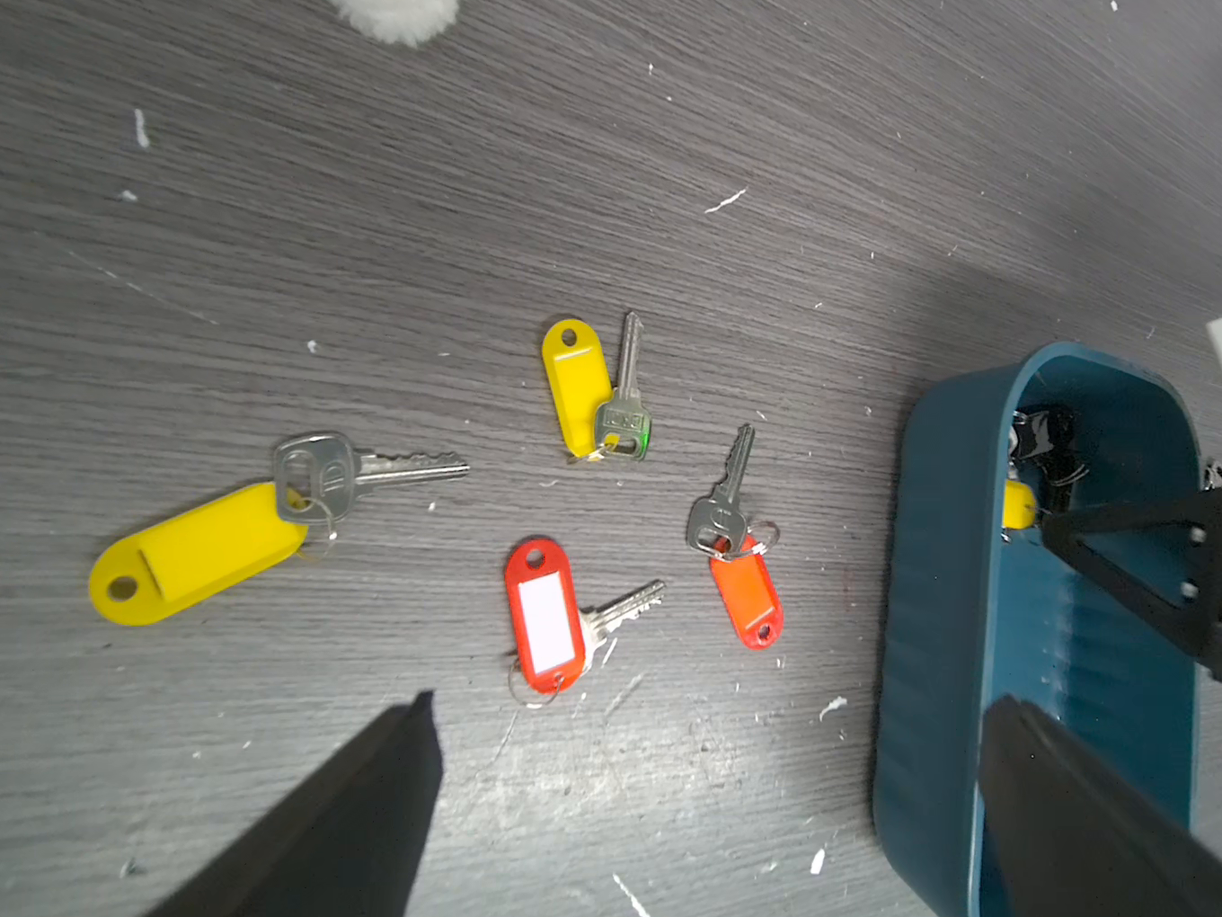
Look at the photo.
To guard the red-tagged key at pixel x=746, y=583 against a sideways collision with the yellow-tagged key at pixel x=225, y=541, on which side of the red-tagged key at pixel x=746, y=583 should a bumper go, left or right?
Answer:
left
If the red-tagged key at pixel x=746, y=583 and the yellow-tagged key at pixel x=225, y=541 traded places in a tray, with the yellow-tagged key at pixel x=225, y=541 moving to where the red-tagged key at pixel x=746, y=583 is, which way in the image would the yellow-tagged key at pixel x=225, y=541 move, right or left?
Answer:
right
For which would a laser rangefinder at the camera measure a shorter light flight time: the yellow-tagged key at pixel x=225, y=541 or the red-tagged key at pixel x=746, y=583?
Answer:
the yellow-tagged key
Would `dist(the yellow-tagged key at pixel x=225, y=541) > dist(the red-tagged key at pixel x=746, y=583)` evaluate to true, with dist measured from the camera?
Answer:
no
